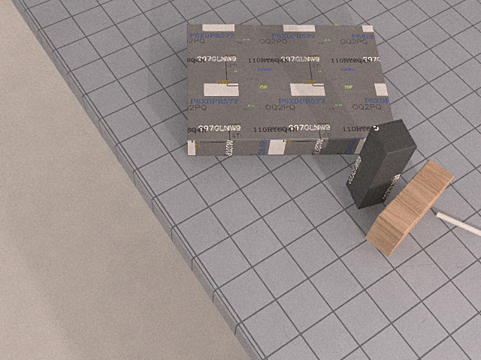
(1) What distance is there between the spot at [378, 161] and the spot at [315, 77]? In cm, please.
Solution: Approx. 13.0 centimetres.
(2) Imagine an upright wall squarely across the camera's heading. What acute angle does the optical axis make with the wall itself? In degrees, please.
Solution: Approx. 30 degrees.
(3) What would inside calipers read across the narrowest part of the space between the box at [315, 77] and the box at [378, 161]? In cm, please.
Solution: Approx. 2.4 centimetres.
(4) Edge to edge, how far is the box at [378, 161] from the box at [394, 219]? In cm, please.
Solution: Approx. 0.8 centimetres.
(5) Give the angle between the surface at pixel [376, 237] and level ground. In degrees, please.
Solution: Approx. 90 degrees.
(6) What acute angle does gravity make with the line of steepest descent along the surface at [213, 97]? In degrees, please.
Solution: Approx. 90 degrees.
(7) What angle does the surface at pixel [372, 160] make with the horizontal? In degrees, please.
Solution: Approx. 90 degrees.
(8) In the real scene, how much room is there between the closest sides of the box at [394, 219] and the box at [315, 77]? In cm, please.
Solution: Approx. 3.6 centimetres.
